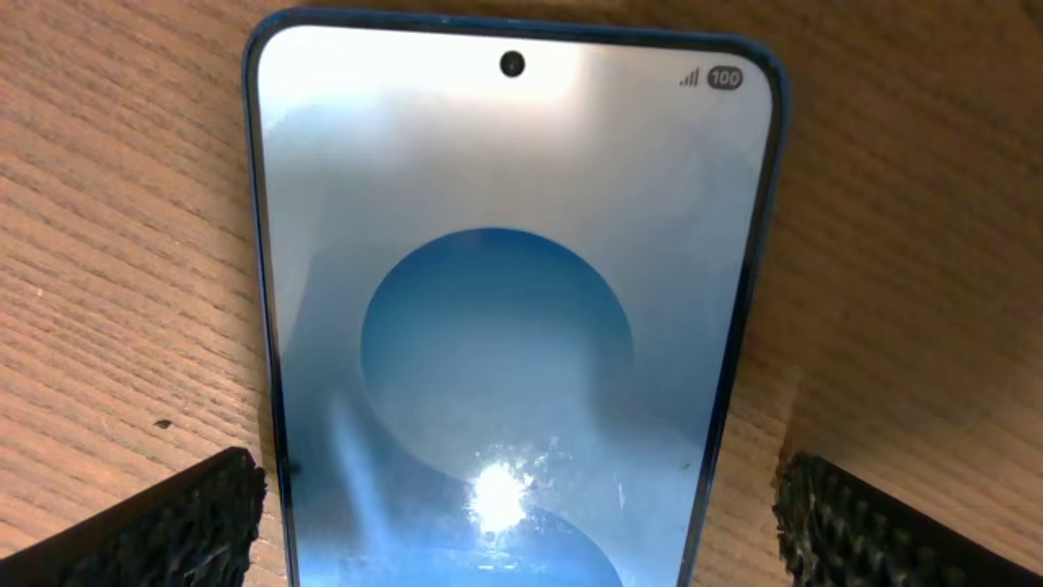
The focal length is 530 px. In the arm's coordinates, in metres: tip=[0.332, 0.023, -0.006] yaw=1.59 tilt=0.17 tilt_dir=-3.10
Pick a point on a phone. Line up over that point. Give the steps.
Phone: pixel (512, 168)
Where the gripper would land: (520, 477)
Error right in the image ≈ -0.001 m
Error up in the image ≈ 0.055 m
Image right, in the arm's axes = (cos(yaw), sin(yaw)) = (cos(1.59), sin(1.59)) = (-0.019, 1.000)
Image up, in the arm's axes = (-sin(yaw), cos(yaw)) = (-1.000, -0.019)
Move = error right × image right + error up × image up = -0.001 × (-0.019, 1.000) + 0.055 × (-1.000, -0.019) = (-0.055, -0.002) m
Target = tip + move = (0.332, 0.023) + (-0.055, -0.002) = (0.277, 0.021) m
Length of the move = √((-0.055)² + (-0.002)²) = 0.055 m
Lined up before moving (within 0.02 m)? 0.055 ≥ 0.02, so no
